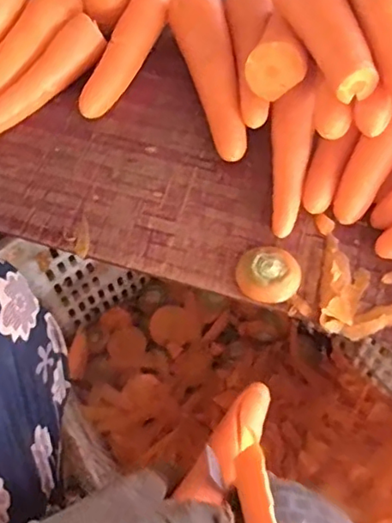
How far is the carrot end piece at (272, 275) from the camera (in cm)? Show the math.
Opposite edges: (234, 275), (302, 275)
Physical span ≈ 6.0 cm
Span in the image = 302 − 234 = 68 px
Focal length ≈ 570 px
Depth = focal length × physical span / span in the image = 570 × 6.0 / 68 = 50.3 cm
